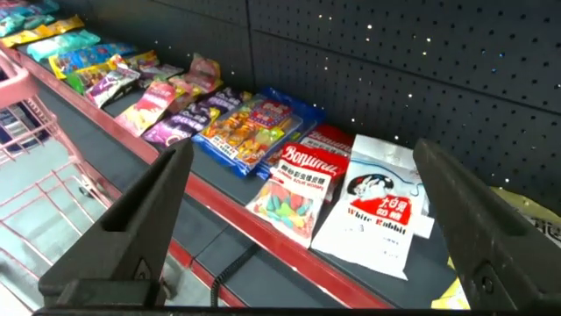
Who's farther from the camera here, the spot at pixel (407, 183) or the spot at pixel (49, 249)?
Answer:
the spot at pixel (49, 249)
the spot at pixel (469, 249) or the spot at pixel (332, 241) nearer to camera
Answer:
the spot at pixel (469, 249)
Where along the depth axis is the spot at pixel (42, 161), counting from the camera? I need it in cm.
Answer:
132.7 centimetres
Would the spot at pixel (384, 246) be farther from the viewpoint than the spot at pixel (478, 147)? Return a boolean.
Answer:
false
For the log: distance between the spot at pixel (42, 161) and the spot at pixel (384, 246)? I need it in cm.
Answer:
155.8 centimetres
